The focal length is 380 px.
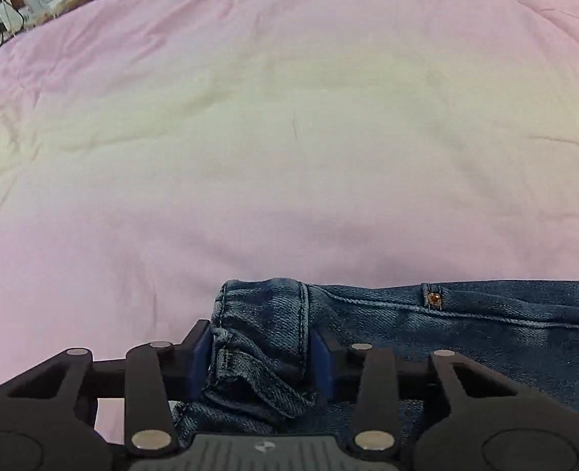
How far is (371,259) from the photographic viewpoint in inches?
9.24

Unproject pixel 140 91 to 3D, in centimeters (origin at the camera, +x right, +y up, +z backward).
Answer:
(-16.1, 15.8, -35.9)

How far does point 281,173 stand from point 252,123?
6.6 centimetres

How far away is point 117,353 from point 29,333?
0.263 ft

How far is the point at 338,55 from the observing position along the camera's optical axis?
35.7 cm

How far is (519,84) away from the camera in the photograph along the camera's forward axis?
1.058 feet

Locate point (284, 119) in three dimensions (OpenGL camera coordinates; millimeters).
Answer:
(-3, 101, -311)

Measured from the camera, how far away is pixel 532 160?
0.268 meters

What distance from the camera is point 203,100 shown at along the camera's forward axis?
336mm

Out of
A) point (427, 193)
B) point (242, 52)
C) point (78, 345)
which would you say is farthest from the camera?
point (242, 52)

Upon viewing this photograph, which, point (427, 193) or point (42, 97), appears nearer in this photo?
point (427, 193)

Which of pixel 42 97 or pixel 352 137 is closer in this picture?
pixel 352 137

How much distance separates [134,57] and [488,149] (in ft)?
1.348

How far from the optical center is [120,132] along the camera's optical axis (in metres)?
0.326

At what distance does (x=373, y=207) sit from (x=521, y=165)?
0.143 m

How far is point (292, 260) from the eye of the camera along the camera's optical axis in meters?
0.239

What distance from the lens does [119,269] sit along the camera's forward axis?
243 millimetres

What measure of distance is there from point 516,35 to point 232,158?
1.372 feet

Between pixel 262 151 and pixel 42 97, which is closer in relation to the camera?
pixel 262 151

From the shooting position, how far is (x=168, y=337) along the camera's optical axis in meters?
0.215

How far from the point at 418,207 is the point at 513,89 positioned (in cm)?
20.6

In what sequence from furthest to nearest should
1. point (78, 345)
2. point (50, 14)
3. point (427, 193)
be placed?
point (50, 14) → point (427, 193) → point (78, 345)

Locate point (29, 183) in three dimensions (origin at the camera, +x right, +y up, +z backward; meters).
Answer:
(-0.261, 0.053, -0.304)
